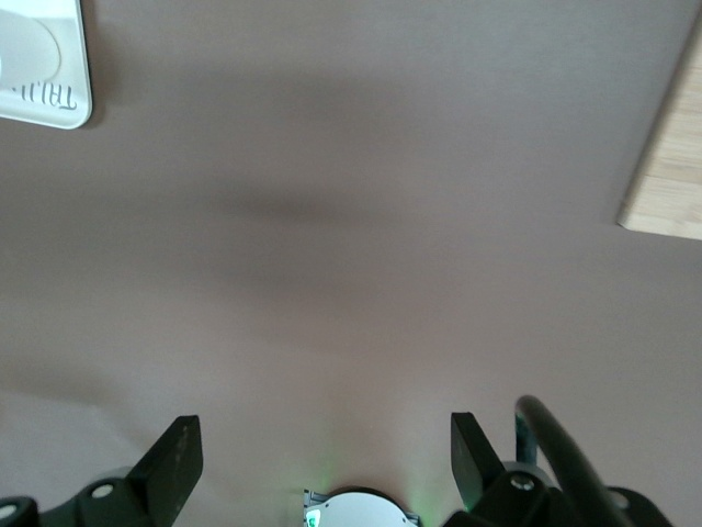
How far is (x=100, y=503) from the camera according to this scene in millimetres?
99

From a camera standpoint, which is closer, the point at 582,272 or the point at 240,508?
the point at 582,272

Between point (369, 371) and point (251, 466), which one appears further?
point (251, 466)

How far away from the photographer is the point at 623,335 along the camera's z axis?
487 millimetres

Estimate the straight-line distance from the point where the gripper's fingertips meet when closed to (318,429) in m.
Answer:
0.487

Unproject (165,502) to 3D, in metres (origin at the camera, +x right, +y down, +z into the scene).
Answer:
(-0.054, 0.068, 0.120)

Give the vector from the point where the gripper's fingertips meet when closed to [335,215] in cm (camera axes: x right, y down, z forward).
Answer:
(-1.0, -11.4, 30.5)

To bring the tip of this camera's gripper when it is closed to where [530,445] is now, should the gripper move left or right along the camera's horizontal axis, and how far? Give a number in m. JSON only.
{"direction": "right", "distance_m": 0.058}

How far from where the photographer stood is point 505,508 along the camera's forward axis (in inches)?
3.71

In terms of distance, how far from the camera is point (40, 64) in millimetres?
432

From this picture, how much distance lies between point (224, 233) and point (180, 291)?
0.356 feet

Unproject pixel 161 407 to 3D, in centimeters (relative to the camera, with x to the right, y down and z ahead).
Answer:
(-29.0, 21.5, 63.7)

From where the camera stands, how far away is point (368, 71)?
40.2cm

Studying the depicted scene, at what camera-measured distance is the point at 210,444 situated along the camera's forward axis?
0.659 meters

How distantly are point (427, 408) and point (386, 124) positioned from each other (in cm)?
37.2

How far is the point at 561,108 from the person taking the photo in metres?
0.394

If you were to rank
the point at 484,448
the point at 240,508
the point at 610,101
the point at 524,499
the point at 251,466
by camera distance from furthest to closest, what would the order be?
the point at 240,508
the point at 251,466
the point at 610,101
the point at 484,448
the point at 524,499

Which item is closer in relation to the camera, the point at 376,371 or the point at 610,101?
the point at 610,101

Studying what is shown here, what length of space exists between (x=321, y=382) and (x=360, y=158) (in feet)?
1.003

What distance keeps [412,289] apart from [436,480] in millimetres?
327

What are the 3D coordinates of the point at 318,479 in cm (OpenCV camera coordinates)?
(-5.5, 33.5, 66.2)

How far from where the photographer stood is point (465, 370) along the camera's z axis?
0.536 m

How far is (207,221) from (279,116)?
0.149m

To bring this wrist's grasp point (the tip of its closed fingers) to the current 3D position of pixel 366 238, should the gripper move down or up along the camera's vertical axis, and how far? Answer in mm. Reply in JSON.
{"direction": "up", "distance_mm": 89}

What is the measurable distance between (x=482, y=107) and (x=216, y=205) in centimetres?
30.0

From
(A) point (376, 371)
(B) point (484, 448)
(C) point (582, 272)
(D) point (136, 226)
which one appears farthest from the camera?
(A) point (376, 371)

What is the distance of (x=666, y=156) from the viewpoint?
0.391 meters
